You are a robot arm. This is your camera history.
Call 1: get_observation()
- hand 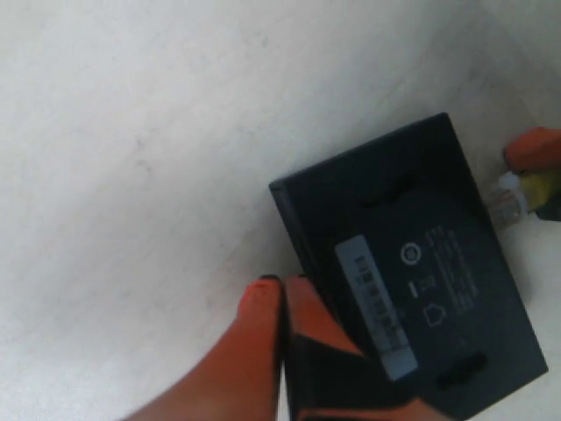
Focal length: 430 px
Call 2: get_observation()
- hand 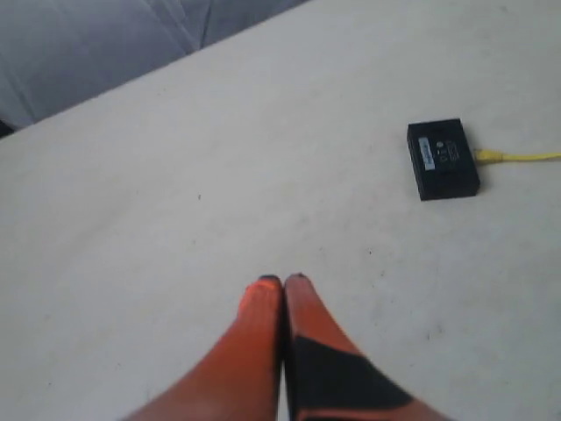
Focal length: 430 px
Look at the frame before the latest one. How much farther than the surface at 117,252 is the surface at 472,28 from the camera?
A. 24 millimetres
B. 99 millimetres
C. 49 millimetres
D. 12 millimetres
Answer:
A
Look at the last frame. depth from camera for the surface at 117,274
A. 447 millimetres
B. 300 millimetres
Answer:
A
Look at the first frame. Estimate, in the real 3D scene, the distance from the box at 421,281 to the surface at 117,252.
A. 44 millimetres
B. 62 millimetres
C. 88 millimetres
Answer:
C
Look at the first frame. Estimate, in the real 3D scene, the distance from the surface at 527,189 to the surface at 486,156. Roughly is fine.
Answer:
17 millimetres.
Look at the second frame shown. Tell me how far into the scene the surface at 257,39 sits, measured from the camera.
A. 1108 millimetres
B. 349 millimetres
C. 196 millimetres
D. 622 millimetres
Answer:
D
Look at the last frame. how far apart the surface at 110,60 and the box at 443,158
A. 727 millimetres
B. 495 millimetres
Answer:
B
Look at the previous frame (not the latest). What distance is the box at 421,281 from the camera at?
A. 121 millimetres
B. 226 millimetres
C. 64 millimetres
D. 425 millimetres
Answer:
A
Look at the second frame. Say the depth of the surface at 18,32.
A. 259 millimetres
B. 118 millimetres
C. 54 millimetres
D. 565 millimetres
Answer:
D
